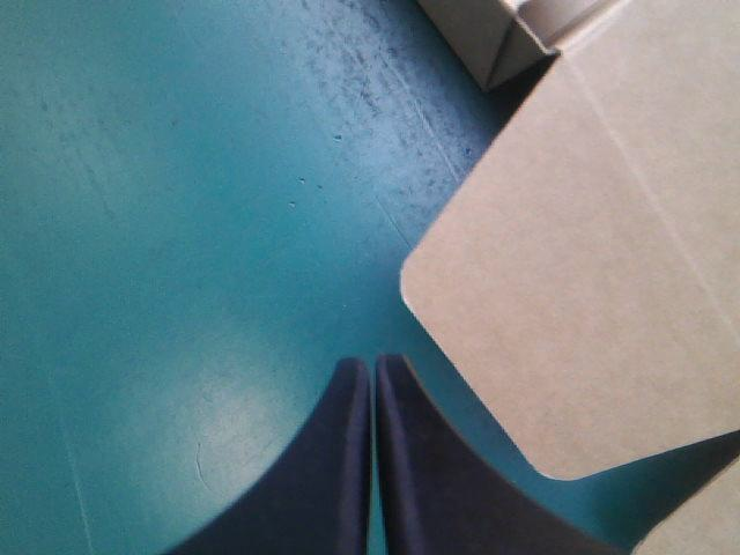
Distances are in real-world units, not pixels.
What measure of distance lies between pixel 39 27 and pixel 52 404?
0.213 m

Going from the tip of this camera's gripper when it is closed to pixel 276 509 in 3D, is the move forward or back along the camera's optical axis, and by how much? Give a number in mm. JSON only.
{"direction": "back", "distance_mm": 53}

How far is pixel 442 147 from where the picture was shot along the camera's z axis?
29.8 centimetres

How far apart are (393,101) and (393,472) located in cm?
24.9

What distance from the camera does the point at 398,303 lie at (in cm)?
29.9

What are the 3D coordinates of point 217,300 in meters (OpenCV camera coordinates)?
(-0.080, 0.028, 0.311)

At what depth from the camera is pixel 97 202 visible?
32.1 cm

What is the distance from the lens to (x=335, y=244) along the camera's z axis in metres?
0.304

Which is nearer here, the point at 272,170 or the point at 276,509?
the point at 276,509

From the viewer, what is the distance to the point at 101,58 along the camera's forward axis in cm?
32.2

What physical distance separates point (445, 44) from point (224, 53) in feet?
0.391

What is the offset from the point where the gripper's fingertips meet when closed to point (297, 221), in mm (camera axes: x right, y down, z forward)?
(-38, -46, 187)

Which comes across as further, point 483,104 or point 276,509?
point 483,104

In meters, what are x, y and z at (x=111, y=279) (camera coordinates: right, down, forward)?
(-0.141, 0.017, 0.319)

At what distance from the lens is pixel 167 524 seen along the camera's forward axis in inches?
12.32

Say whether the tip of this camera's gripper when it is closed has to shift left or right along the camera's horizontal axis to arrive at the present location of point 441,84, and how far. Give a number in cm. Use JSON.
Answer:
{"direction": "right", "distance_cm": 3.8}

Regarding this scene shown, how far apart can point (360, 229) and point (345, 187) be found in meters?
0.024

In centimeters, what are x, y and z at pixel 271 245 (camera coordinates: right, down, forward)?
(-5.1, -0.2, 30.8)

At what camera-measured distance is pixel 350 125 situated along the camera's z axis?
304 mm

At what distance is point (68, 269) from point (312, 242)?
139 millimetres

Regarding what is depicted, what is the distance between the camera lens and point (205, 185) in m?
0.314

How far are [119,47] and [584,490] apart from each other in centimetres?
33.9

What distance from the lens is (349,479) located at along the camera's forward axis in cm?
7.4

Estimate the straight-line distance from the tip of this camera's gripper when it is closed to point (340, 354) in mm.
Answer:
185
